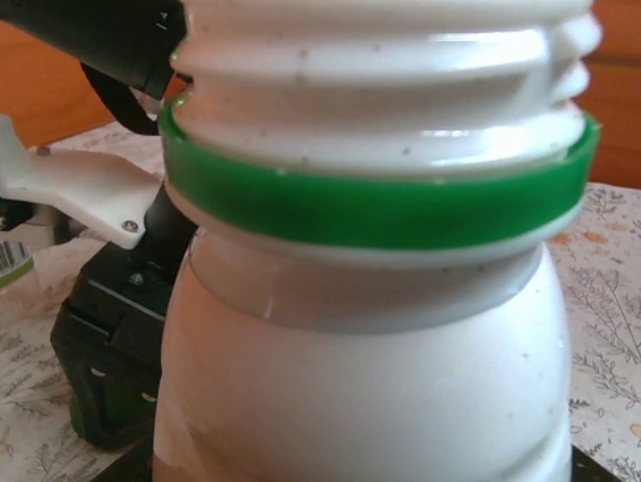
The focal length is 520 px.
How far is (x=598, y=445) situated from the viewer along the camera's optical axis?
0.802ft

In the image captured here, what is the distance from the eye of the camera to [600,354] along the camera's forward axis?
30.6cm

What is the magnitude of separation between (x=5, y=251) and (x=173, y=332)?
0.935ft

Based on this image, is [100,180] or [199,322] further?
[100,180]

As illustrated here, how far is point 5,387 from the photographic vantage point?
0.27 metres

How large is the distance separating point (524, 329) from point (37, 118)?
0.73 meters

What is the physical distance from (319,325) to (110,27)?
12.9 centimetres

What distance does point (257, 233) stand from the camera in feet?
0.18

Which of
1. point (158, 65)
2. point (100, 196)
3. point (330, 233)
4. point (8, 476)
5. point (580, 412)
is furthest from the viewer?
point (580, 412)

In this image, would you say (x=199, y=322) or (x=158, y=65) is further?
(x=158, y=65)

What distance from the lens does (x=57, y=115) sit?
68.6cm

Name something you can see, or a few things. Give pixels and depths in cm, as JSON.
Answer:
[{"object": "white bottle", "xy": [362, 382], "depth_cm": 5.3}]

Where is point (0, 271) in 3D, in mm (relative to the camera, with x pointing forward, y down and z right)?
(301, 18, -184)

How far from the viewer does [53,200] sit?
19.4 centimetres

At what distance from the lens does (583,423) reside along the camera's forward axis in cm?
25.8

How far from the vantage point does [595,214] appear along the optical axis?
48.9cm

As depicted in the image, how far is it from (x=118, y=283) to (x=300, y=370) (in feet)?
0.46

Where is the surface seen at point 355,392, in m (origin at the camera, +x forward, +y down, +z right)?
(0.053, 0.016, 0.004)
